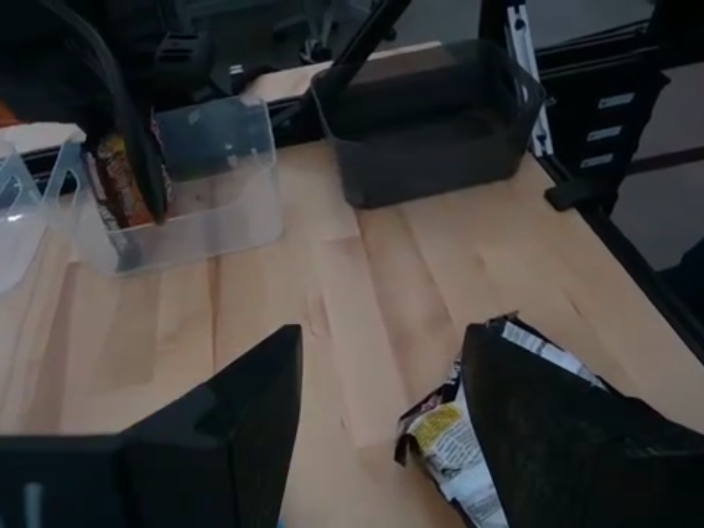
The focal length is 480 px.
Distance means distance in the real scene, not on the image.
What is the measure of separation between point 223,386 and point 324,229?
375 mm

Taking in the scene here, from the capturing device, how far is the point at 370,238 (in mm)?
432

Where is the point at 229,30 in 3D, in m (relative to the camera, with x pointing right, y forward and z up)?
(-0.746, 2.880, 1.424)

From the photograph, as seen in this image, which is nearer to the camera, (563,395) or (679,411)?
(563,395)

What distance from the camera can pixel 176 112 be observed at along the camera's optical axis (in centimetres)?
46.2

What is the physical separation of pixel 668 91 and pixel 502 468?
2476mm

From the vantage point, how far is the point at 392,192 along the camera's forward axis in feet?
1.459

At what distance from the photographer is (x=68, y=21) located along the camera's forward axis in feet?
0.863

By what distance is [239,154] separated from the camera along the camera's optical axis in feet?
1.660

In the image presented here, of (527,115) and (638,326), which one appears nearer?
(638,326)

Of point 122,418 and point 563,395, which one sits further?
point 122,418

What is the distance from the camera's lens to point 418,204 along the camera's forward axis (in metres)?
0.457

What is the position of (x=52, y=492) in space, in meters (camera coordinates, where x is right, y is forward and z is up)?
(-0.022, 0.034, -0.017)

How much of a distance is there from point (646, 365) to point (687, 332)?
45 mm

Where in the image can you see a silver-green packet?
(462,439)

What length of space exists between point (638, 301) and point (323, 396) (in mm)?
247

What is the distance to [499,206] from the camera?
0.445 metres

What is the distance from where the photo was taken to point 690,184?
5.370ft
